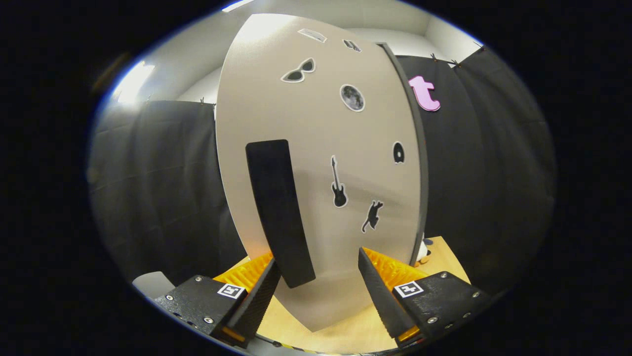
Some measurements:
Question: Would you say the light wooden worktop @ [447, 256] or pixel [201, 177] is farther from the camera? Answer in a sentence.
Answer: Between the light wooden worktop @ [447, 256] and pixel [201, 177], the one lying at greater depth is pixel [201, 177].

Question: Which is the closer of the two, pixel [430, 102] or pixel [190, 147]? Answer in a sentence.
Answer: Comparing pixel [430, 102] with pixel [190, 147], the nearer to the camera is pixel [430, 102].

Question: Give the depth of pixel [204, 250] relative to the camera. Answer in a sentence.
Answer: By my estimate, pixel [204, 250] is 803 mm from the camera.

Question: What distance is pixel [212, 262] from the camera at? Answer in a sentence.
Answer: Pixel [212, 262] appears at a camera distance of 820 mm.

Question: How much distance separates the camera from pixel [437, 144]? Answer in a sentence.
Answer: The estimated depth of pixel [437, 144] from the camera is 665 mm.

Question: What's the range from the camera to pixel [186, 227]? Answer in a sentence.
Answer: Pixel [186, 227] has a depth from the camera of 738 mm.

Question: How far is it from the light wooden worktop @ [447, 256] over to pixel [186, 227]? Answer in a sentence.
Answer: The straight-line distance between the light wooden worktop @ [447, 256] and pixel [186, 227] is 1486 mm.

